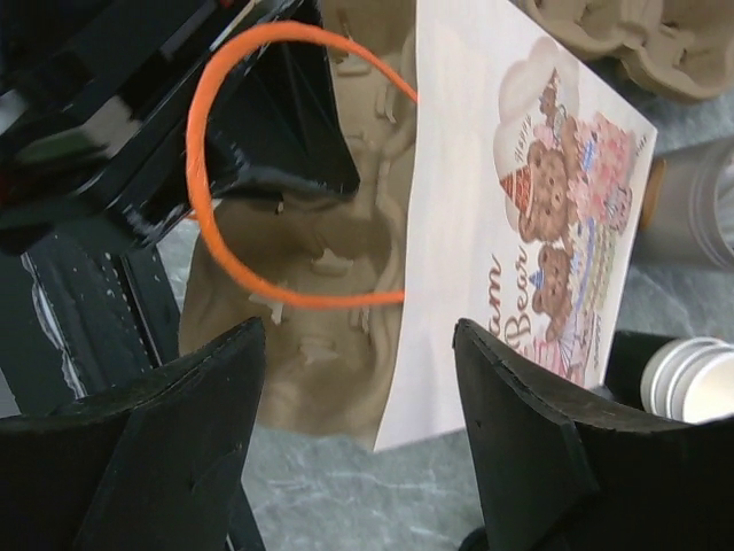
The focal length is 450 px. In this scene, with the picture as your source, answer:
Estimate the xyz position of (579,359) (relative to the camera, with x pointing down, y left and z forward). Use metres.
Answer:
(0.054, -0.128, 0.282)

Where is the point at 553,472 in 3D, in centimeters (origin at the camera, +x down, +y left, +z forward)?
(3.0, -2.6, 6.7)

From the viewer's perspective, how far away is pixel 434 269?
182 mm

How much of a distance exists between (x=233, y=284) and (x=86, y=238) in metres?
0.114

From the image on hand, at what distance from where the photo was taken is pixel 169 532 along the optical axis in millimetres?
82

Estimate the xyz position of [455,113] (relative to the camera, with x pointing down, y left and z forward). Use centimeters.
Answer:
(-6.6, -3.3, 18.5)

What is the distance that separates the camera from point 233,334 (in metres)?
0.125

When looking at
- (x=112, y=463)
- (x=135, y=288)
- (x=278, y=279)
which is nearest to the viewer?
(x=112, y=463)

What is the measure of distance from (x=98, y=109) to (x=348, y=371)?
0.140m

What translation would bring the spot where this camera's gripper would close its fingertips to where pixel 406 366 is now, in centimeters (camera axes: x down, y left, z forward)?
(1.8, -1.7, 2.5)

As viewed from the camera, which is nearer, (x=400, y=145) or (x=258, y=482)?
(x=400, y=145)

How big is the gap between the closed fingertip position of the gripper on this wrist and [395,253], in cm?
3.9

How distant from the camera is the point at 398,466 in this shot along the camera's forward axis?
1.444 feet

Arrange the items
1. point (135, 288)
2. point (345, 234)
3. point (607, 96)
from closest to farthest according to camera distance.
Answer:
point (345, 234) → point (607, 96) → point (135, 288)

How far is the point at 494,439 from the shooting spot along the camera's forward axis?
3.89 inches

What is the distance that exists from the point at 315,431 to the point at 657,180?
12.92 inches

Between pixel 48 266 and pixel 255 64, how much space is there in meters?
0.351

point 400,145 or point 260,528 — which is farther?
point 260,528

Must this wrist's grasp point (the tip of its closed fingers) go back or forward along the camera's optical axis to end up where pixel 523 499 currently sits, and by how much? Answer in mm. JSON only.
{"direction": "back", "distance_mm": 69}

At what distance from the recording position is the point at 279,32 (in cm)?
12.6

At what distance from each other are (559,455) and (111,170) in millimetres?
90

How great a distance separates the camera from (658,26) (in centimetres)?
41.8

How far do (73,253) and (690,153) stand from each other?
505 millimetres

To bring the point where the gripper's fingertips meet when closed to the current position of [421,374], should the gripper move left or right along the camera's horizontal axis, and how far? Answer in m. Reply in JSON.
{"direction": "right", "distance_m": 0.024}

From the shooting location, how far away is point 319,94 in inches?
6.51

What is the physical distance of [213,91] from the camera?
0.105m
